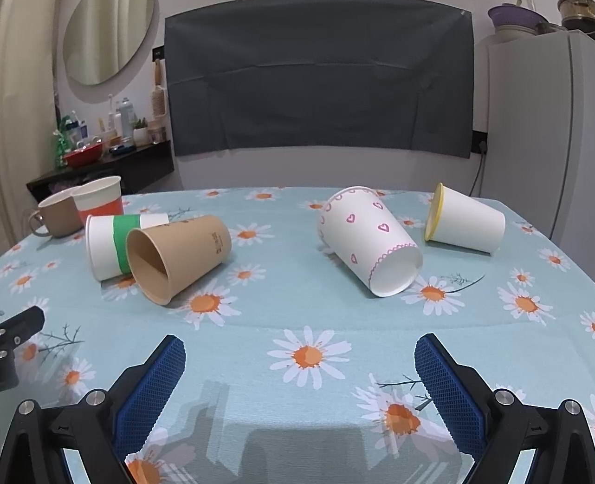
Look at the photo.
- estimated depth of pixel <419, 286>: 25 cm.
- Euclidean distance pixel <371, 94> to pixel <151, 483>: 106 cm.
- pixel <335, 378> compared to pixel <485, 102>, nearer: Pixel <335, 378>.
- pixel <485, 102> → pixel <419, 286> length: 101 cm.
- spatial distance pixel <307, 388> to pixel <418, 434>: 7 cm.
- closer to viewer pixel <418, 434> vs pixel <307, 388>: Pixel <418, 434>.
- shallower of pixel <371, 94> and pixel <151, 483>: Pixel <151, 483>.
